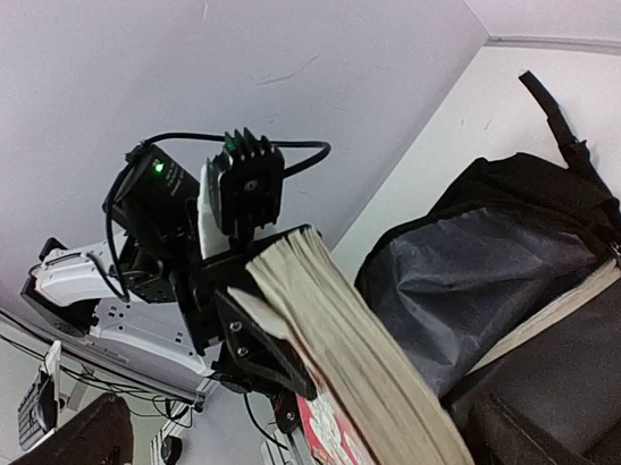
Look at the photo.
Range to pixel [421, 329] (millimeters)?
Around 367 millimeters.
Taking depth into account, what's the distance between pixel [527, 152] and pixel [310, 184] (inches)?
Around 15.5 inches.
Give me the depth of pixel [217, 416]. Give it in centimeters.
Around 76.4 centimeters.
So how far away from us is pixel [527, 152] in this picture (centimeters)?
Around 45.8 centimeters.
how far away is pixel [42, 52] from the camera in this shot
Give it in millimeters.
Around 485 millimeters.
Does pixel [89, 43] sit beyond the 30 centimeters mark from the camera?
Yes.
